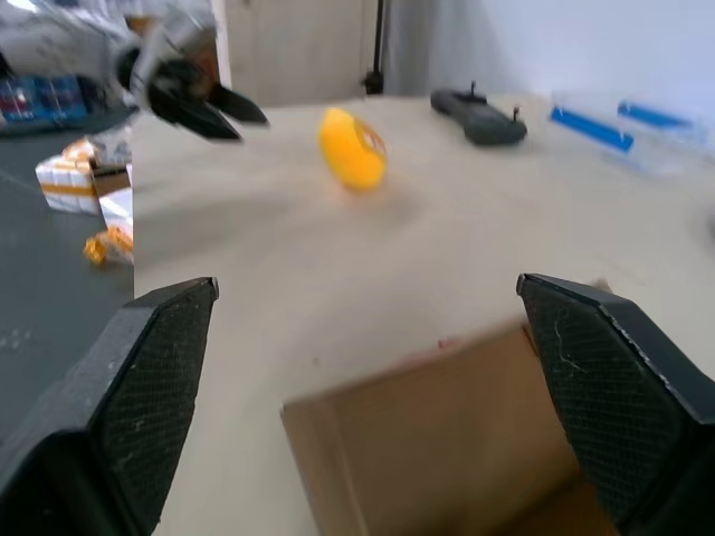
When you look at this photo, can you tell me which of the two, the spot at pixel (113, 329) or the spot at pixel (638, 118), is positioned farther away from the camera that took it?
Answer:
spot at pixel (638, 118)
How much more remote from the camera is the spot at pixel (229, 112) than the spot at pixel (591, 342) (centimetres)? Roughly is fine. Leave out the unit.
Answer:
40
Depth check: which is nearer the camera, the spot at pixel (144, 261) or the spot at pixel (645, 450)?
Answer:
spot at pixel (645, 450)
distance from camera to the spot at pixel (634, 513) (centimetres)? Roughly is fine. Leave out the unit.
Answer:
6
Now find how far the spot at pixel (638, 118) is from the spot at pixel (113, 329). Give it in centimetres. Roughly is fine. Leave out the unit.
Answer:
88
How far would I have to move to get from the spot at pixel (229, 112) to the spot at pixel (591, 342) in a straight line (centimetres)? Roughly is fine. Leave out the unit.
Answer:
47
